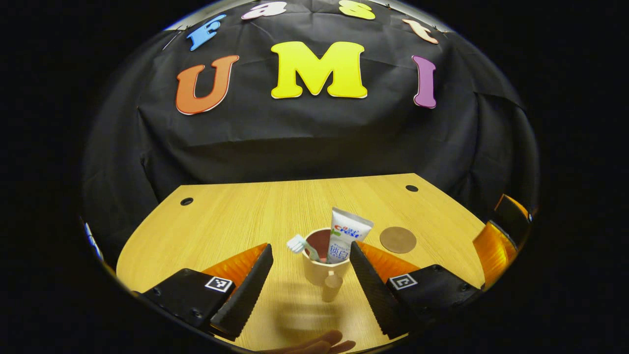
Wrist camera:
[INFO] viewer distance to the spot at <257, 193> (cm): 47.2
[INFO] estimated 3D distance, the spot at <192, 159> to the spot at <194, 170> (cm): 5.3
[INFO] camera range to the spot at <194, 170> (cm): 51.2
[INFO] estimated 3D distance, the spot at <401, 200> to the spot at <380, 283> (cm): 44.0
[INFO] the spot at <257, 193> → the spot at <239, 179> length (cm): 15.0
